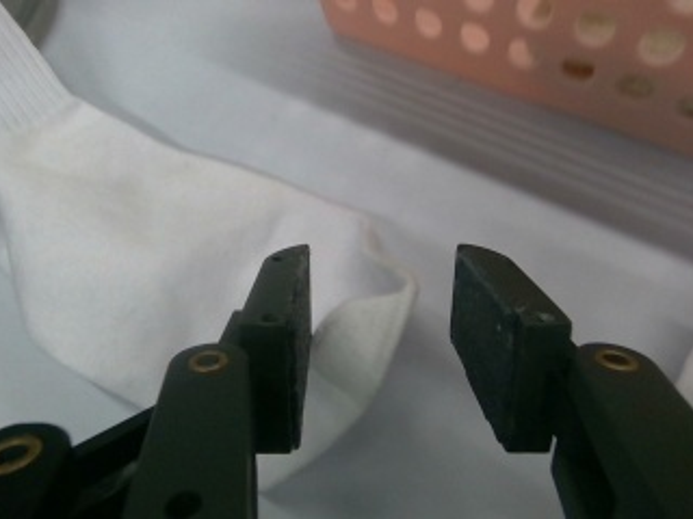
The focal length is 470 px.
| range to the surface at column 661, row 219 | 134 millimeters |
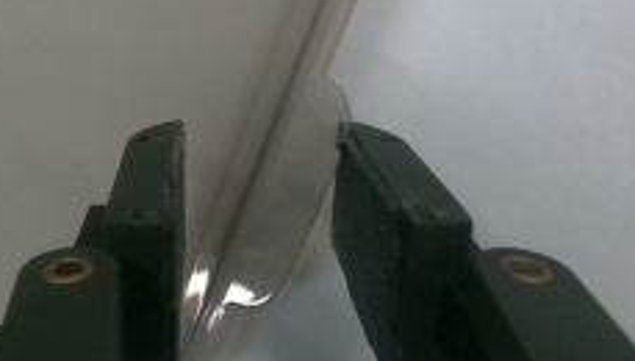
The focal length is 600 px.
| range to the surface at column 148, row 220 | 72 millimeters |
